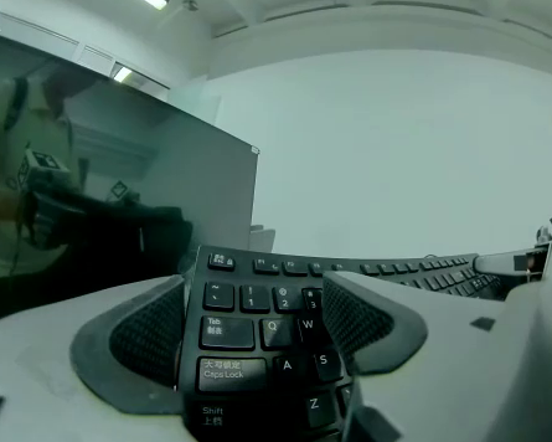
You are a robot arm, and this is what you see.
(1) The point at x=129, y=27 nearer to the lens than the keyboard at pixel x=257, y=302? Format: JSON
Solution: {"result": false}
(2) The point at x=386, y=173 nearer to the lens than the point at x=212, y=207? Format: JSON
Solution: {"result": false}
(3) The point at x=228, y=68 nearer to the lens than the point at x=364, y=270? Format: JSON
Solution: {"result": false}
(4) The point at x=418, y=104 nearer to the lens than the point at x=311, y=304? Format: JSON
Solution: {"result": false}
